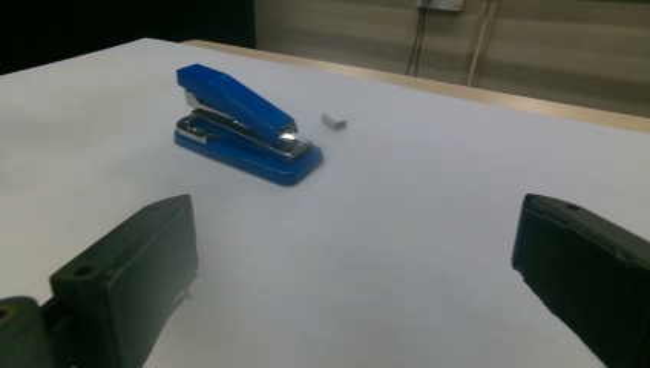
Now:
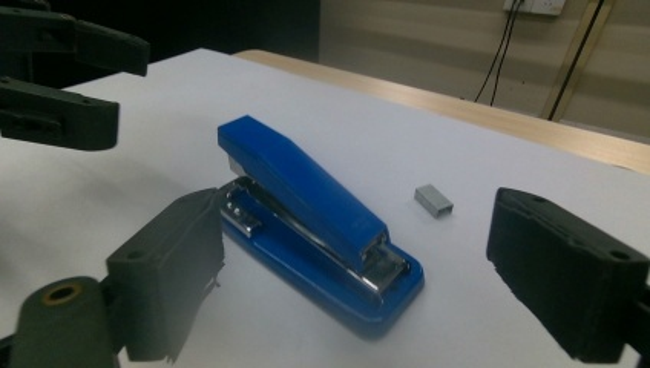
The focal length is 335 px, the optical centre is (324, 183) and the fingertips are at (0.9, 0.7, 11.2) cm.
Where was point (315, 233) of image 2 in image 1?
[248, 129]
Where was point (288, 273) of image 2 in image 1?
[232, 159]
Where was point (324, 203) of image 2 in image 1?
[253, 107]
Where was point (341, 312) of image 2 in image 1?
[266, 172]
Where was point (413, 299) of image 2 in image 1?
[315, 167]
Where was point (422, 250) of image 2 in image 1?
[324, 146]
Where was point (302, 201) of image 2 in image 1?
[239, 107]
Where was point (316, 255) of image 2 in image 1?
[250, 145]
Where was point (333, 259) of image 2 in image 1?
[260, 144]
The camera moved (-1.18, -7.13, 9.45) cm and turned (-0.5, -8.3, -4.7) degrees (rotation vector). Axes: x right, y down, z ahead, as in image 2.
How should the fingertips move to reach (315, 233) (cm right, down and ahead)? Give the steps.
In image 1: (248, 129)
Lens distortion: small
With the camera's turn undone = (248, 129) rotated by (0.5, 8.3, 4.7) degrees = (302, 123)
Disparity in y = 123 - 233 = -110 px
Pixels from centre = 123 - 183 = -60 px
Depth = (focal length · move down - pixels from centre · move ahead) / disparity = (335 · (-7.13) - (-60) · 9.45) / (-110) = (-2388.55 - (-567)) / (-110) = -1821.55 / (-110) = 16.6 cm
Right of the camera = (x - centre x) · depth / focal length = (315 - 324) · 16.6 / 335 = -0.4 cm
Down from the camera = (y - centre y) · depth / focal length = (233 - 183) · 16.6 / 335 = 2.5 cm
From the fingertips = (right, down, depth) - fingertips = (-0.4, 2.5, 16.6) - (0.9, 0.7, 11.2) = (-1.3, 1.8, 5.4) cm
If I closed now, would that point be between the fingertips? no
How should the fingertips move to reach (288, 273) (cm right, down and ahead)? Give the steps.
In image 1: (232, 159)
Lens distortion: small
With the camera's turn undone = (232, 159) rotated by (0.5, 8.3, 4.7) degrees = (285, 151)
Disparity in y = 151 - 273 = -122 px
Pixels from centre = 151 - 183 = -32 px
Depth = (focal length · move down - pixels from centre · move ahead) / disparity = (335 · (-7.13) - (-32) · 9.45) / (-122) = (-2388.55 - (-302.4)) / (-122) = -2086.15 / (-122) = 17.1 cm
Right of the camera = (x - centre x) · depth / focal length = (288 - 324) · 17.1 / 335 = -1.8 cm
Down from the camera = (y - centre y) · depth / focal length = (273 - 183) · 17.1 / 335 = 4.6 cm
From the fingertips = (right, down, depth) - fingertips = (-1.8, 4.6, 17.1) - (0.9, 0.7, 11.2) = (-2.7, 3.9, 5.9) cm
If I closed now, would that point be between the fingertips? no
